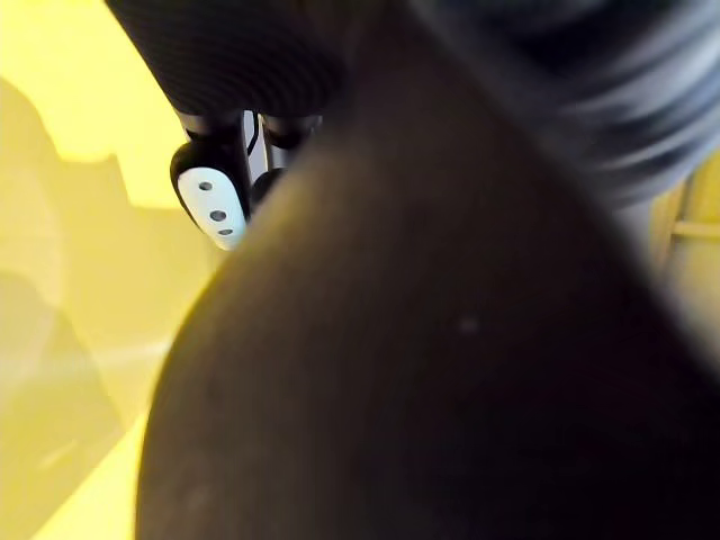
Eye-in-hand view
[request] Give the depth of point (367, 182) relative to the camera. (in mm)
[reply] About 61 mm from the camera.
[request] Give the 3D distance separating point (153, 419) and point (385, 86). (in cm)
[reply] It's about 8.1 cm.
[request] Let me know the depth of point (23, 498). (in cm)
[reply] That's 10.3 cm.
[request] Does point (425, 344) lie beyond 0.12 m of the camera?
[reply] No.
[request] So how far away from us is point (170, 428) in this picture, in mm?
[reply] Somewhere near 66 mm.
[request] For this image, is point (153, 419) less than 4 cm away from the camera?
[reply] No.
